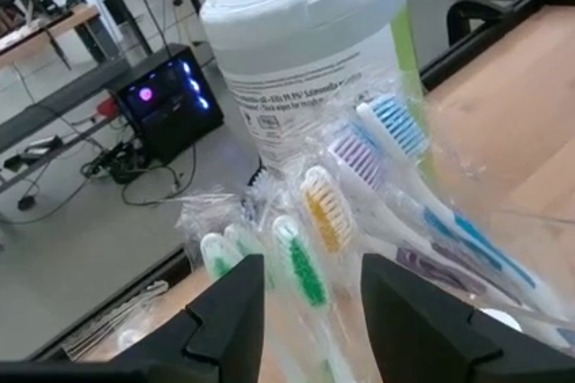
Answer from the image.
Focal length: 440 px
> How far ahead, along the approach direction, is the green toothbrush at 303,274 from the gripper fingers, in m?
Approximately 0.026 meters.
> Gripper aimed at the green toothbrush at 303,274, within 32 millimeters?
yes
